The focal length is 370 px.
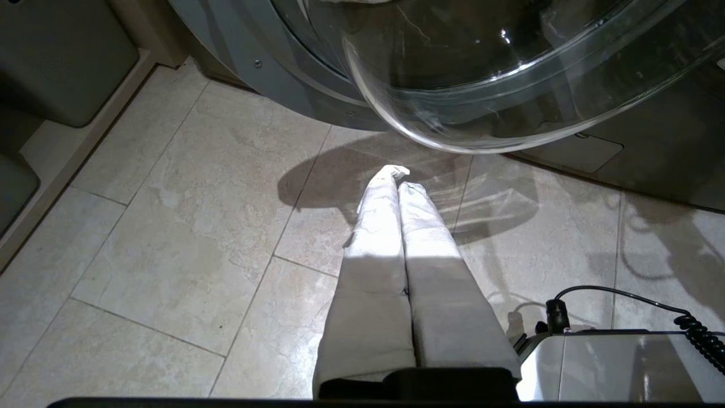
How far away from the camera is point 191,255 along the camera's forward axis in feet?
2.417

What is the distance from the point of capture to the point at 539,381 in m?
0.436

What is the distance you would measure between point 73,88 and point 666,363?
1.090 metres

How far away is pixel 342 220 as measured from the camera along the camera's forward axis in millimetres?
773

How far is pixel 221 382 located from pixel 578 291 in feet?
2.281

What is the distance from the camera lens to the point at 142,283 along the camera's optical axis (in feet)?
2.343

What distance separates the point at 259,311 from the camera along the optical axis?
0.697 m

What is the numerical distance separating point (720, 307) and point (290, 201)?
2.888ft

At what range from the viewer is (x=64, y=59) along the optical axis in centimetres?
70.0

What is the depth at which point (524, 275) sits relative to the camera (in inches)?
28.91

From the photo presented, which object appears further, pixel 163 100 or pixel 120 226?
pixel 163 100

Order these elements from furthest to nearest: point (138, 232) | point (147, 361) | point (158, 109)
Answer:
point (158, 109) → point (138, 232) → point (147, 361)

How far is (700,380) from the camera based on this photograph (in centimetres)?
43.5

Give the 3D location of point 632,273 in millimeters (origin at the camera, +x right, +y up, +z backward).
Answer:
(549, -128, -738)

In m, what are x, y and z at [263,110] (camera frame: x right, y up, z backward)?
(-0.235, 0.239, -0.879)

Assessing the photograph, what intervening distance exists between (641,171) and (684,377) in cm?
44.4

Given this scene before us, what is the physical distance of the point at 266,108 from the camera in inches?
34.81

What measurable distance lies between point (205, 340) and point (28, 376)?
311 mm

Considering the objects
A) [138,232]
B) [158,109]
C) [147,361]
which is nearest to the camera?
[147,361]

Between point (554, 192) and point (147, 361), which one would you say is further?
point (554, 192)

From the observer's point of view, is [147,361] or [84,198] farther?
[84,198]

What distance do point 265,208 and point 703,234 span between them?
3.058ft

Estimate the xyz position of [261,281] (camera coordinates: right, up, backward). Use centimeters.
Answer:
(-19.5, -13.9, -71.9)
